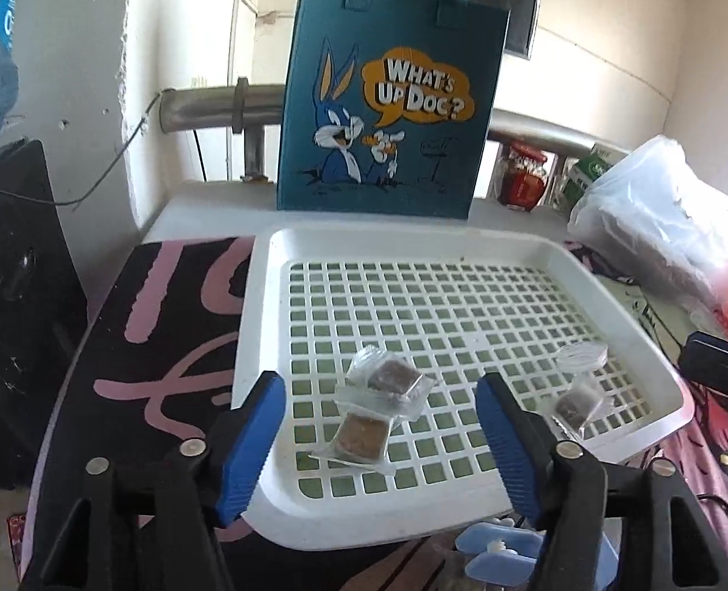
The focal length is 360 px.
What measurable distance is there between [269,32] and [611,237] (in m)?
1.429

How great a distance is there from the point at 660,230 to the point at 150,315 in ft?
2.041

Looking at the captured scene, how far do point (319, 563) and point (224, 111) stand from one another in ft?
1.590

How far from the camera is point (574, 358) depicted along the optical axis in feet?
0.777

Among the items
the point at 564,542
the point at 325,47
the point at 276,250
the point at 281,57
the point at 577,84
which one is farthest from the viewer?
the point at 577,84

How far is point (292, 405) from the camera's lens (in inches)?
7.52

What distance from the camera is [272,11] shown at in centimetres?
106.2

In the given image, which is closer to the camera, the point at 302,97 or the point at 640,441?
the point at 640,441

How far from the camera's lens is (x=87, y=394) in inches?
6.79

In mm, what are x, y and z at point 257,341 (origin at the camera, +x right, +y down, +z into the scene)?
(-59, 26, 191)

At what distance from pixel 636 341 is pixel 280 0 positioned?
1.578 meters

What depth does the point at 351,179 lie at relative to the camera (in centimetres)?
41.8

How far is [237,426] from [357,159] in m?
0.381

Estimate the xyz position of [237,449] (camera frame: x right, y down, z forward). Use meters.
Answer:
(-0.031, 0.037, 0.076)

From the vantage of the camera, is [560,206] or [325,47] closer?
[325,47]

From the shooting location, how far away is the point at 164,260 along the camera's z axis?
0.292 meters

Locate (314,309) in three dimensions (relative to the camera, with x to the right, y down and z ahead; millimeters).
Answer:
(-36, 10, 257)

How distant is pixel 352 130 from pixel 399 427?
336mm

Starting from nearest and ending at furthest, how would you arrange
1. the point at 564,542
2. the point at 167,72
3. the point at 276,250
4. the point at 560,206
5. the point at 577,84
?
the point at 564,542, the point at 276,250, the point at 167,72, the point at 560,206, the point at 577,84

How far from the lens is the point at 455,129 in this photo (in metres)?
0.398

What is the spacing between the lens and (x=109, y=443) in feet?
0.503

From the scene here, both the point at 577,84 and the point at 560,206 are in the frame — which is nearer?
the point at 560,206

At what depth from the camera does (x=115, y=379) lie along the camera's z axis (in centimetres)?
18.7
